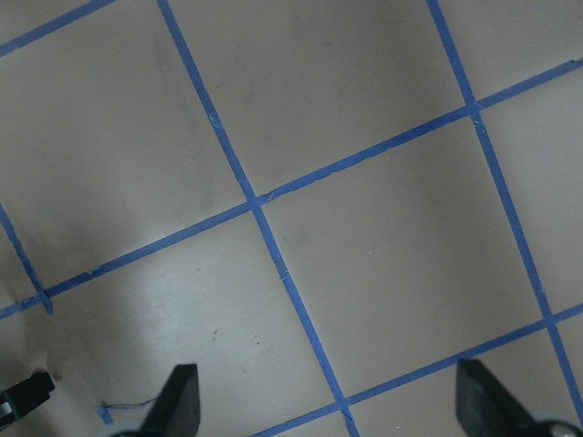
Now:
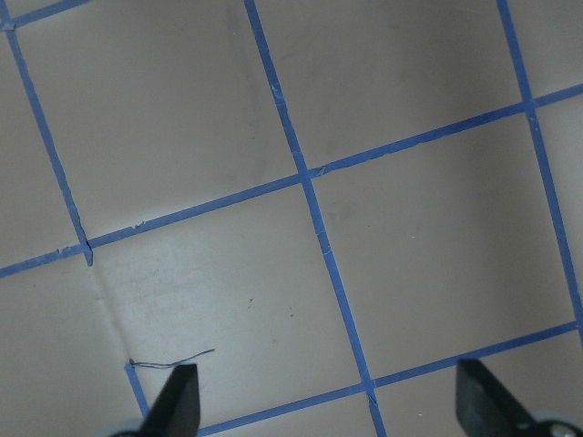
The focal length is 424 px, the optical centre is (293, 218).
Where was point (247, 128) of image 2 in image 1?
[190, 162]
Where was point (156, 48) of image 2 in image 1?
[88, 91]
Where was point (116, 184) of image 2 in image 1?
[65, 231]
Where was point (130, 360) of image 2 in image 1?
[103, 404]
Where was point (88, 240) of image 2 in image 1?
[45, 290]
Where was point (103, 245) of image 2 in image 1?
[60, 293]
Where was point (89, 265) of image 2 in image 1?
[50, 314]
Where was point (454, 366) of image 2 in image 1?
[426, 376]
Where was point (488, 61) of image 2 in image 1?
[426, 68]
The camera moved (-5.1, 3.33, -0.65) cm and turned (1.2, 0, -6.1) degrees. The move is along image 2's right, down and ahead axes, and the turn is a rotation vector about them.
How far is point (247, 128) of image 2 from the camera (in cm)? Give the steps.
Same point in image 1: (190, 162)
Lens distortion: small
Corrected for the turn = (190, 162) rotated by (-1.2, 0, 6.1) degrees = (196, 160)
Disparity in x = 196 - 247 = -51 px
Pixels from centre = 196 - 293 = -97 px
Depth = (focal length * move right - pixels from centre * move ahead) / disparity = (424 * (-5.1) - (-97) * (-0.65)) / (-51) = (-2162.4 - 63.05) / (-51) = -2225.45 / (-51) = 43.6 cm
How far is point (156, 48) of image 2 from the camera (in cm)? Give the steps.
Same point in image 1: (88, 91)
Lens distortion: small
Corrected for the turn = (88, 91) rotated by (-1.2, 0, 6.1) degrees = (103, 80)
Disparity in x = 103 - 156 = -53 px
Pixels from centre = 103 - 293 = -190 px
Depth = (focal length * move right - pixels from centre * move ahead) / disparity = (424 * (-5.1) - (-190) * (-0.65)) / (-53) = (-2162.4 - 123.5) / (-53) = -2285.9 / (-53) = 43.1 cm
